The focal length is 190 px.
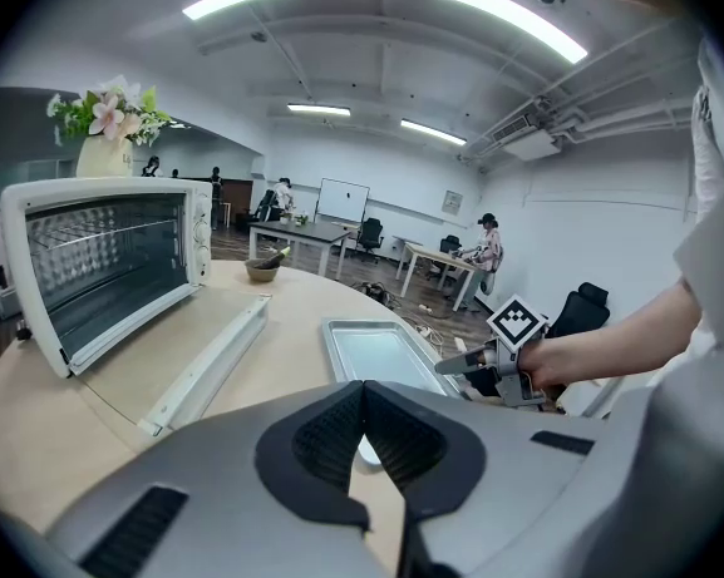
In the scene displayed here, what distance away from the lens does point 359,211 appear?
4557 millimetres

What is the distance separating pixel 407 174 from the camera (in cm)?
419.9

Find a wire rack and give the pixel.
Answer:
(90, 241)

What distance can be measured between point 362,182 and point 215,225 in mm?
3983

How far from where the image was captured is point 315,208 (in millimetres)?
4617

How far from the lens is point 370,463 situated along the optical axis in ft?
0.563

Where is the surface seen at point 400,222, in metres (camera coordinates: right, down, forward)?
(0.997, -1.712, 4.650)

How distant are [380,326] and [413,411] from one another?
0.402 m

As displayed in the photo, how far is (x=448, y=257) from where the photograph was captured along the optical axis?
2.690 metres

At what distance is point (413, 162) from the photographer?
4.066 meters

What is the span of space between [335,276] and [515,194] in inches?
149.60

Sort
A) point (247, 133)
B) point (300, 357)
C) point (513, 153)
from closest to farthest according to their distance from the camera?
point (300, 357) < point (513, 153) < point (247, 133)

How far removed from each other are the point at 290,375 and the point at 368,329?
0.223 meters

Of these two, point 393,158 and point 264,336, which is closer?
point 264,336

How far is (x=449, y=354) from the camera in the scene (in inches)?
68.91

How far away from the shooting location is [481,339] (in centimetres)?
216.4

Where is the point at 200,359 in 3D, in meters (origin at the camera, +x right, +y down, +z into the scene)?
(-0.211, 0.091, 0.193)

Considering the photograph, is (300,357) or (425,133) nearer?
(300,357)
